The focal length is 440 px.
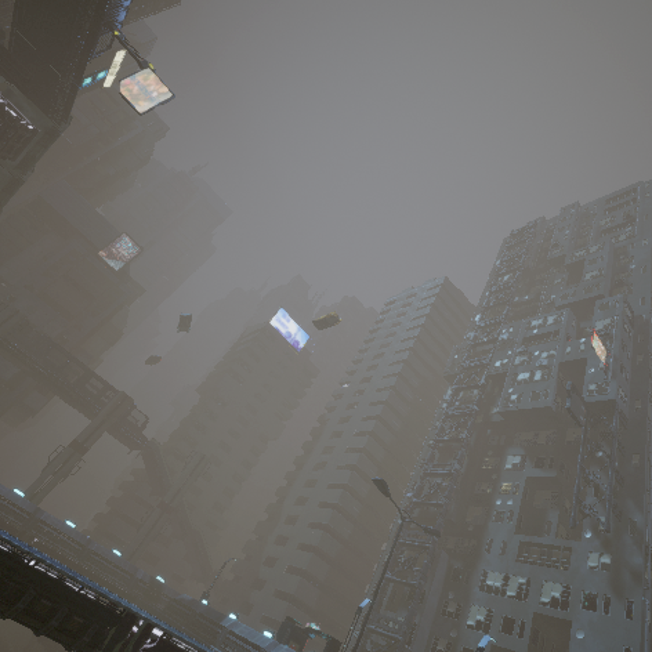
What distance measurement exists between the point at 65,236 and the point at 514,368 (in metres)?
76.0

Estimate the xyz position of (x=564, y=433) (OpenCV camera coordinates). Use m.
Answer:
(24.24, 10.88, 42.63)

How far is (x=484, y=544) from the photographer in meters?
40.1

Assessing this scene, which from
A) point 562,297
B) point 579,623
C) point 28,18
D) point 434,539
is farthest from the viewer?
point 562,297

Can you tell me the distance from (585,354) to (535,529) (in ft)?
60.2

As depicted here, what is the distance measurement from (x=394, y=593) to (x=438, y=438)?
55.0 ft

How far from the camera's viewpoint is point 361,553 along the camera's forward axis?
203 feet

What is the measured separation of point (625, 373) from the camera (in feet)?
134

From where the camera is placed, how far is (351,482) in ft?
204

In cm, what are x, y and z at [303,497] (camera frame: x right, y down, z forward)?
(-308, 2629, 6738)

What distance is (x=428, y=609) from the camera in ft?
126

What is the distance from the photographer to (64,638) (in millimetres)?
16941

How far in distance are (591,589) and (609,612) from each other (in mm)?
1882

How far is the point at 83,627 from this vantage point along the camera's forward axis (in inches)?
674

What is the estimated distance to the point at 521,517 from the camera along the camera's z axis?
40.3 m

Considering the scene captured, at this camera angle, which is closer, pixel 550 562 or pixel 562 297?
pixel 550 562

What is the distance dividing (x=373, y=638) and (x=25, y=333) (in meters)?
62.0

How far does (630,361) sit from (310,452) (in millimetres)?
50717

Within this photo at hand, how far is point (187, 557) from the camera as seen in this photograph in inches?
2972

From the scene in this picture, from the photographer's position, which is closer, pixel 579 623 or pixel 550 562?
pixel 579 623

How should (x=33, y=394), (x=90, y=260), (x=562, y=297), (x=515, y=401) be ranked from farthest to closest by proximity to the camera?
(x=90, y=260) > (x=33, y=394) > (x=562, y=297) > (x=515, y=401)

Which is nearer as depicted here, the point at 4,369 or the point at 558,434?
the point at 558,434

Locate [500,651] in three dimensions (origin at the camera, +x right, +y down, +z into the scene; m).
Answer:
(14.14, 26.11, 33.97)
